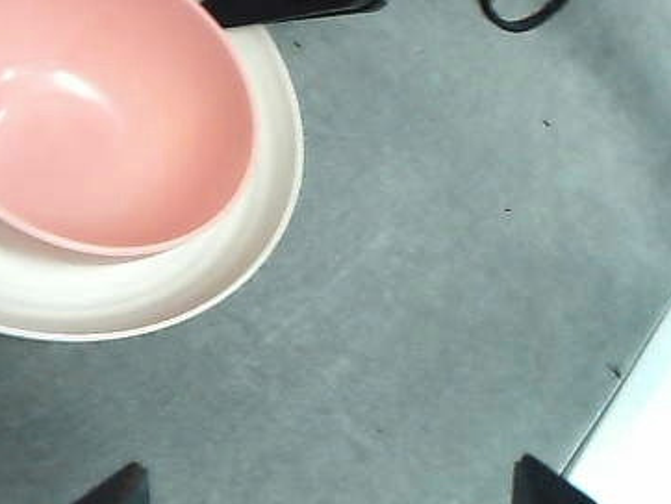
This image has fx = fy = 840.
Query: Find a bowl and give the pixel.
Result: [82, 97]
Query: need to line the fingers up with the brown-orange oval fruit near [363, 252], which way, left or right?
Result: brown-orange oval fruit not visible
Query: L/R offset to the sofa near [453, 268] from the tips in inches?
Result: not found
